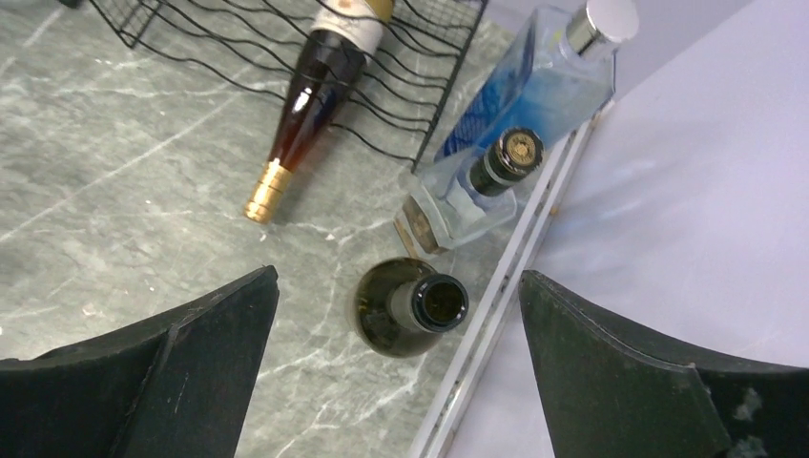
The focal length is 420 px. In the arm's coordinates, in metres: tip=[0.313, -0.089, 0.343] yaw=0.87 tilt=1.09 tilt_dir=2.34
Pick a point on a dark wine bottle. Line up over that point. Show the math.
Dark wine bottle: pixel (408, 305)
Spot straight below the gripper: (364, 297)
Gap right in the picture ≈ 0.016 m
Gap up in the picture ≈ -0.008 m
Picture right, in the arm's axes = (cos(yaw), sin(yaw)) = (cos(0.87), sin(0.87)) = (0.645, 0.764)
Picture up, in the arm's axes = (-sin(yaw), cos(yaw)) = (-0.764, 0.645)
Move = gap right × picture right + gap up × picture up = 0.016 × (0.645, 0.764) + (-0.008) × (-0.764, 0.645) = (0.016, 0.007) m
New position = tip + move = (0.313, -0.089) + (0.016, 0.007) = (0.329, -0.082) m
Distance to move = √(0.016² + 0.007²) = 0.017 m
Lined up to begin with (within 0.02 m)? 0.017 < 0.02, so yes
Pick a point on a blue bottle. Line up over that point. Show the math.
Blue bottle: pixel (549, 86)
Spot straight below the gripper: (364, 297)
Gap right in the picture ≈ 0.108 m
Gap up in the picture ≈ 0.132 m
Picture right, in the arm's axes = (cos(yaw), sin(yaw)) = (cos(0.87), sin(0.87)) = (0.645, 0.764)
Picture up, in the arm's axes = (-sin(yaw), cos(yaw)) = (-0.764, 0.645)
Move = gap right × picture right + gap up × picture up = 0.108 × (0.645, 0.764) + 0.132 × (-0.764, 0.645) = (-0.031, 0.168) m
New position = tip + move = (0.313, -0.089) + (-0.031, 0.168) = (0.282, 0.079) m
Distance to move = √((-0.031)² + 0.168²) = 0.171 m
Lined up to begin with (within 0.02 m)? 0.171 ≥ 0.02, so no
